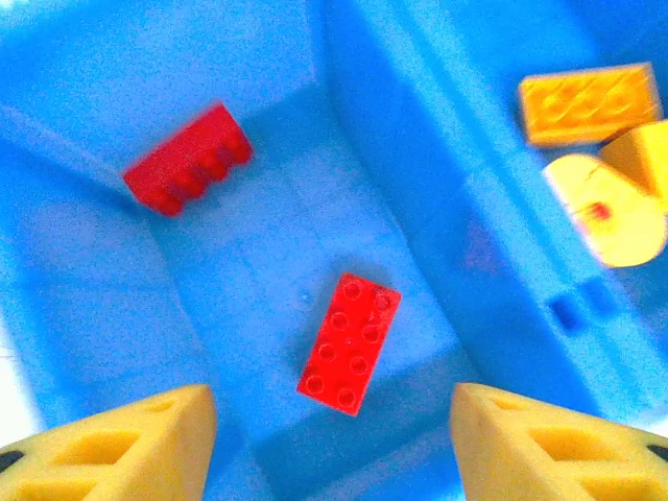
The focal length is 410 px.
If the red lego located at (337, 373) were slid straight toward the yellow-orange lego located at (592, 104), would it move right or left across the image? Right.
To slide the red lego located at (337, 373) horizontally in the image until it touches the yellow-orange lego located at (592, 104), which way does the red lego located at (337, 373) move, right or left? Right.
